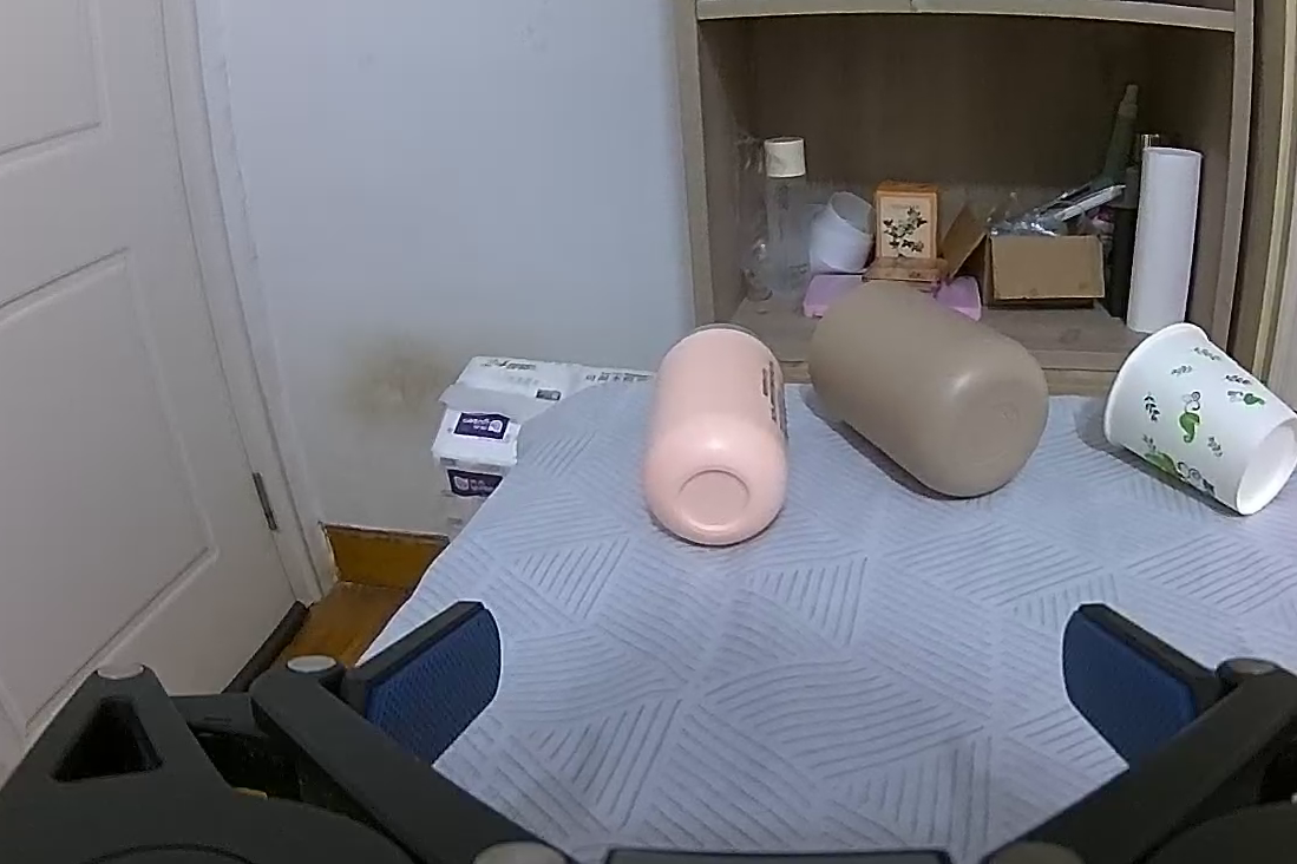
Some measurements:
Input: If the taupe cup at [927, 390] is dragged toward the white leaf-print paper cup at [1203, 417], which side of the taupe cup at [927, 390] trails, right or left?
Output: left
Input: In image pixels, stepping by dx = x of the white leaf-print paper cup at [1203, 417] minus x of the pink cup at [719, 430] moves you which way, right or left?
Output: right
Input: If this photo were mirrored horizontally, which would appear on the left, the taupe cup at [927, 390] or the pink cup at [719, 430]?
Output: the taupe cup
